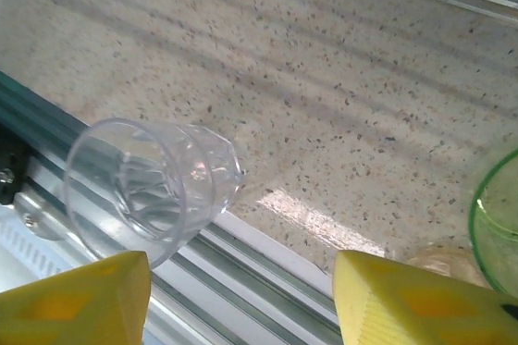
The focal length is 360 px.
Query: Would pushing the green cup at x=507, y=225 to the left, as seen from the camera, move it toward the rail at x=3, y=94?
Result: yes
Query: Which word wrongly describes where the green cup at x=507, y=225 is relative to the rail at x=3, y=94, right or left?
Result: left
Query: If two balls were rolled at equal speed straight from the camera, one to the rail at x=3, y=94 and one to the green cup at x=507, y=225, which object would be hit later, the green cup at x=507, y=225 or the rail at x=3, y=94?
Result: the rail
